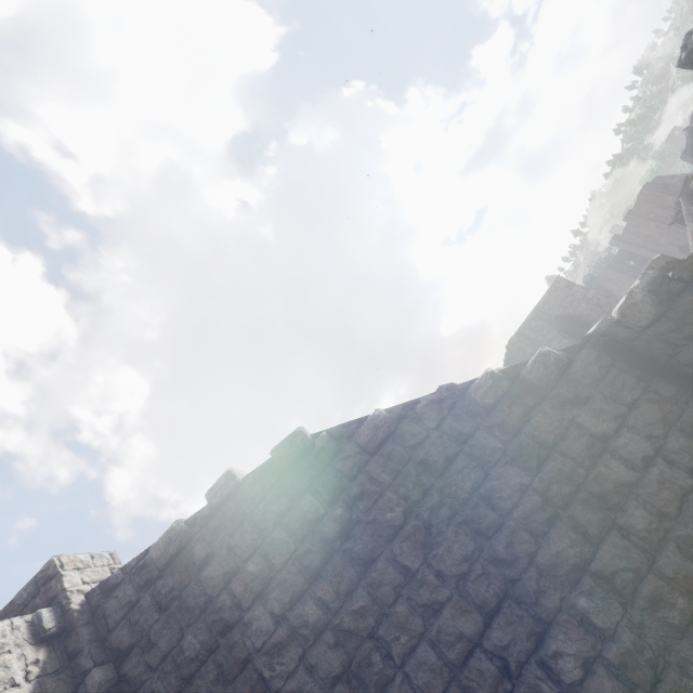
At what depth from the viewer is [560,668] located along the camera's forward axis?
151 inches

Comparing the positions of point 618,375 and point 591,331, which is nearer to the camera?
point 618,375

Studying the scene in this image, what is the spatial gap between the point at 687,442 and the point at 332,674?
5426 mm

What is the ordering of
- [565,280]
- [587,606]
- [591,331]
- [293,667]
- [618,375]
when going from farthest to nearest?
[565,280] > [591,331] > [618,375] > [293,667] > [587,606]

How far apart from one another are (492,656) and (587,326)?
2734 centimetres

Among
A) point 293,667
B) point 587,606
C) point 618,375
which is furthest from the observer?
point 618,375

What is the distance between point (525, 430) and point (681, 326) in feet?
7.43

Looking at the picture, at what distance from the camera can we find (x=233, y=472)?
19.6ft

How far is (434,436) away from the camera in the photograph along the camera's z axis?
536 centimetres

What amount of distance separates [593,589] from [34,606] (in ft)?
26.8

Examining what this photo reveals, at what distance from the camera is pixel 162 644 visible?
5.04 m

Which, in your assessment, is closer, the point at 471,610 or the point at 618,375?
the point at 471,610

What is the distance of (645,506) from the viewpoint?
4.32 meters

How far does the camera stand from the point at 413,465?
5.25 meters

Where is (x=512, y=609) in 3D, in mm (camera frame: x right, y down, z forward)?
(1999, 3159, 4168)

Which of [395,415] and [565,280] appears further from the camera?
[565,280]

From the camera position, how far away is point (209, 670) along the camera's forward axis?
4723 mm

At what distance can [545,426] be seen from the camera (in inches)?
198

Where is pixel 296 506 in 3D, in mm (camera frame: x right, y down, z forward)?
(-787, 2497, 5418)

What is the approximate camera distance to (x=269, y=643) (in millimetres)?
4672

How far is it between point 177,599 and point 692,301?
7962mm

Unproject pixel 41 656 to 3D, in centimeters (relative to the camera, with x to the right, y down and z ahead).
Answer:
(-426, 434, 484)

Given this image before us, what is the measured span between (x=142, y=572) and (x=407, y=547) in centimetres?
433
